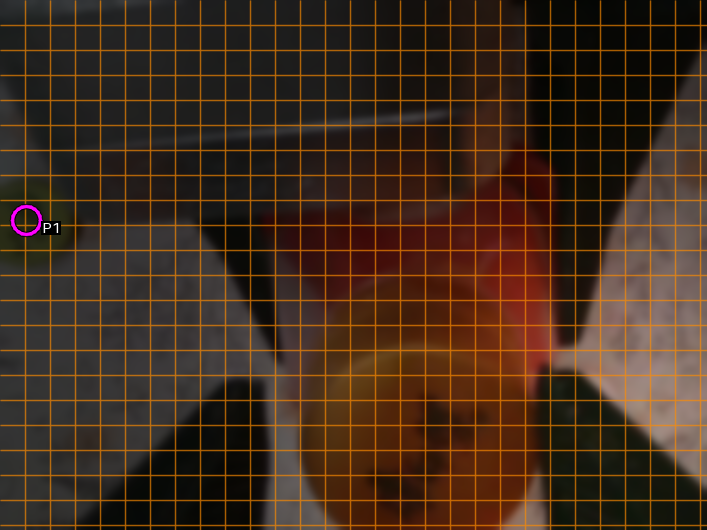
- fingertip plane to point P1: 15.0 cm
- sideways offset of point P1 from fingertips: left by 12.4 cm
